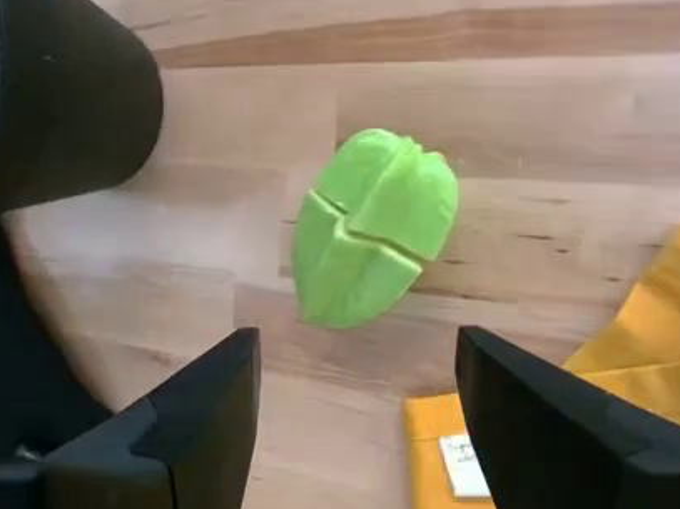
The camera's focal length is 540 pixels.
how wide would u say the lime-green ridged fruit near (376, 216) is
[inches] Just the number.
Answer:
1.9
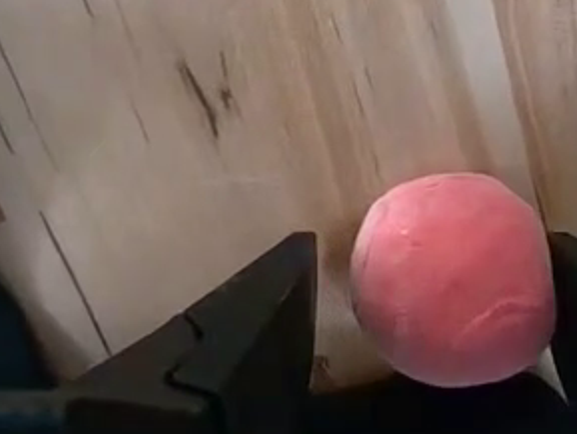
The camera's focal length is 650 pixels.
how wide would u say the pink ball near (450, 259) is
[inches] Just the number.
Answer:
1.2
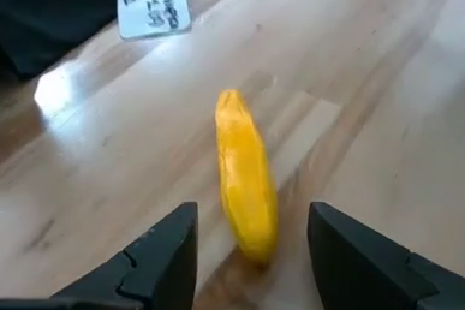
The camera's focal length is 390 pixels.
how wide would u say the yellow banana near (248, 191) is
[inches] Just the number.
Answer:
0.6
